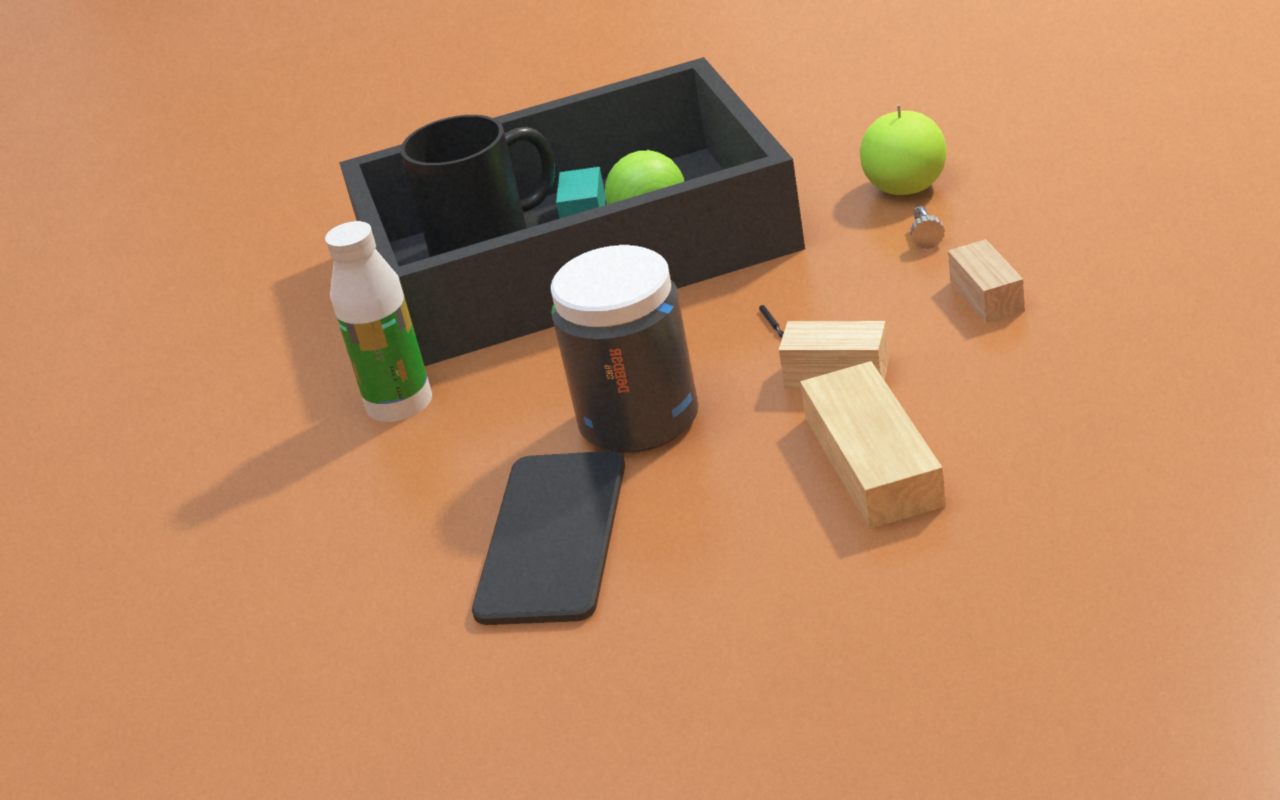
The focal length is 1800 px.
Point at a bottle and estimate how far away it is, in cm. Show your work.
Position in the image: (376, 326)
Opposite edges: (345, 224), (404, 418)
Span in the image = sqrt((404 - 345)^2 + (418 - 224)^2) = 203 px
Physical span ≈ 14.0 cm
Distance from the camera = focal length * physical span / span in the image = 1800 * 14.0 / 203 = 124.1 cm
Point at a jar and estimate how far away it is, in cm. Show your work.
Position in the image: (624, 348)
Opposite edges: (603, 248), (644, 450)
Span in the image = sqrt((644 - 603)^2 + (450 - 248)^2) = 206 px
Physical span ≈ 12.9 cm
Distance from the camera = focal length * physical span / span in the image = 1800 * 12.9 / 206 = 112.7 cm
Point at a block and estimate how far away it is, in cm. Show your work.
Position in the image: (873, 445)
Opposite edges: (833, 466), (911, 421)
Span in the image = sqrt((911 - 833)^2 + (466 - 421)^2) = 90 px
Physical span ≈ 5.3 cm
Distance from the camera = focal length * physical span / span in the image = 1800 * 5.3 / 90 = 106.0 cm
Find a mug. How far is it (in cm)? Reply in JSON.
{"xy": [470, 183], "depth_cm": 130.6}
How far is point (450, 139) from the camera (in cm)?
136.5
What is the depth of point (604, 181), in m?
1.441
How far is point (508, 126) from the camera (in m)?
1.397
